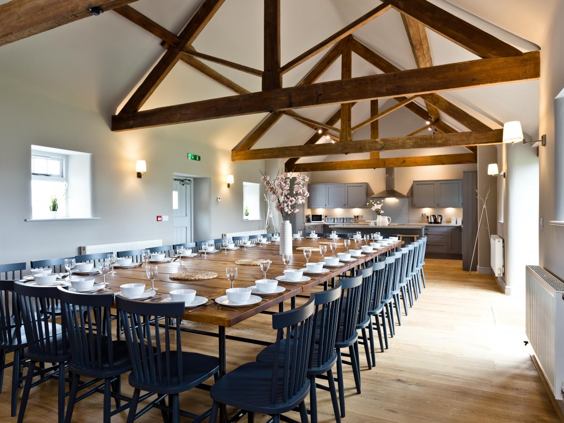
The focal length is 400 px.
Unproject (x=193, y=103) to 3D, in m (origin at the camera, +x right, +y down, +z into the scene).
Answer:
(-1.17, -1.42, 5.21)

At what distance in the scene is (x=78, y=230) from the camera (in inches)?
203

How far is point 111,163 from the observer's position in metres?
5.67

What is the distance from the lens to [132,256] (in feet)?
14.3

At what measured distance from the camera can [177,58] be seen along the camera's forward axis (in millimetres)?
5580

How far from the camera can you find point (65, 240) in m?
4.97

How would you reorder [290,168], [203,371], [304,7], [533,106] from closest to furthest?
[203,371]
[533,106]
[304,7]
[290,168]

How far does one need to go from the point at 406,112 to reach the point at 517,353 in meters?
8.53

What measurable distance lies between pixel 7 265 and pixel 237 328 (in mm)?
2245

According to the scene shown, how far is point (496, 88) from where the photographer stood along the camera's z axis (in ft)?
16.8

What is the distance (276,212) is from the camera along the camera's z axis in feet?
34.6

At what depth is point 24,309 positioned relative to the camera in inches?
89.1

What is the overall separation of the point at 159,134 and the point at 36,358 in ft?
15.9

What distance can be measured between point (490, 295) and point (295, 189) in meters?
3.74

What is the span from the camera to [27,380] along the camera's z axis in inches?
91.1

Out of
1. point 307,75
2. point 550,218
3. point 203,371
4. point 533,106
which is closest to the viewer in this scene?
point 203,371

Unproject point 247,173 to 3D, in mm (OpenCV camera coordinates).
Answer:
(-821, -910, 9422)

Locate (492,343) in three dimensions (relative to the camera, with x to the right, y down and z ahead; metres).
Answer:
(2.00, 1.26, 3.87)

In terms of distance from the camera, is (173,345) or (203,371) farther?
(173,345)

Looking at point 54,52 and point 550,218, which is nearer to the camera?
point 550,218

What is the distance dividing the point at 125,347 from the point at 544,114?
367 cm

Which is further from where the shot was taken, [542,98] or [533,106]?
[533,106]

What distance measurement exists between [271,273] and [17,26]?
8.16 ft
